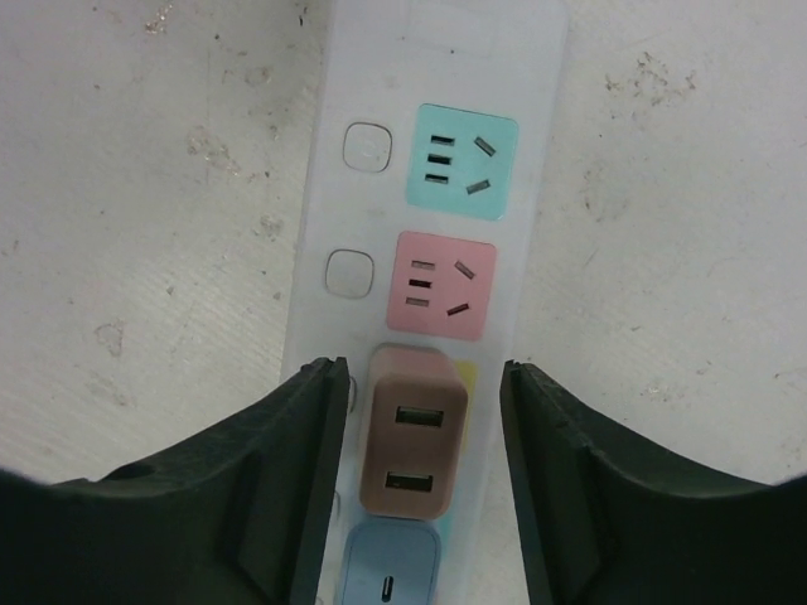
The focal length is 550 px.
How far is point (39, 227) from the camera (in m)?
0.199
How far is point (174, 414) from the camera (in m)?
0.213
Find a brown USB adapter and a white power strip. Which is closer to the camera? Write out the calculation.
Brown USB adapter: pixel (420, 396), depth: about 14.6 cm
White power strip: pixel (443, 68), depth: about 17.8 cm
Comparison: 14.6 < 17.8
Answer: brown USB adapter
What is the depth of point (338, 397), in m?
0.139
